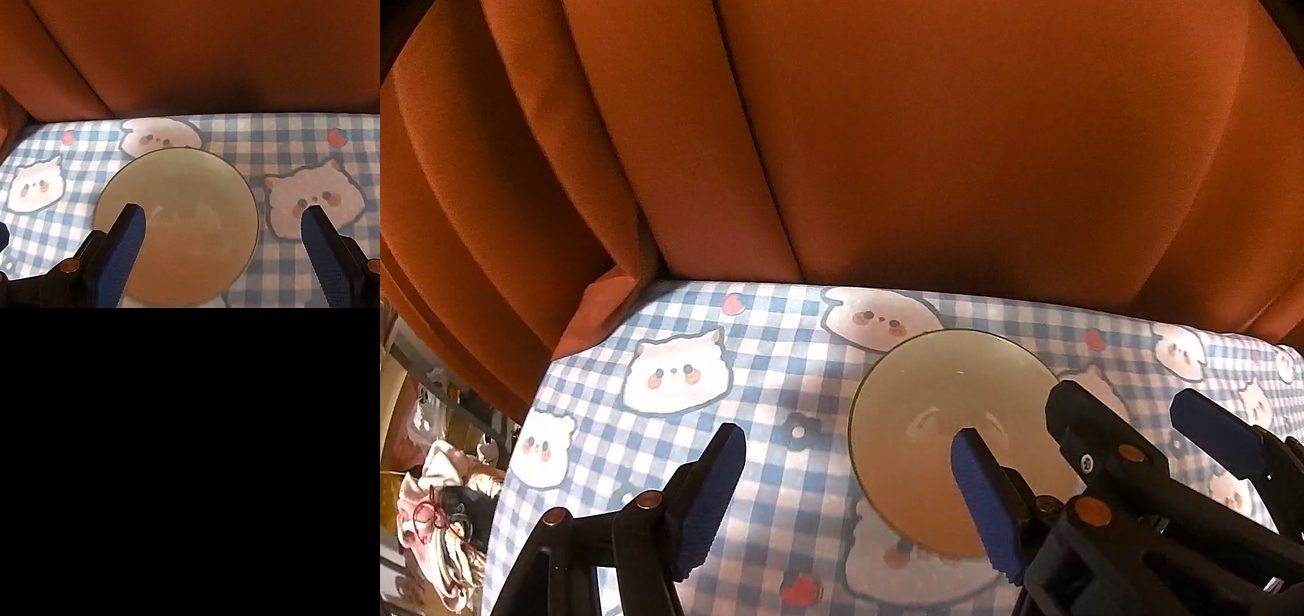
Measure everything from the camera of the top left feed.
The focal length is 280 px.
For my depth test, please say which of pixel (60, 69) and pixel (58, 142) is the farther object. pixel (58, 142)
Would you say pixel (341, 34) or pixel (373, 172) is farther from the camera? pixel (373, 172)
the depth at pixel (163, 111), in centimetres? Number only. 34.4
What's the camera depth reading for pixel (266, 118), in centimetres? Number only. 30.9
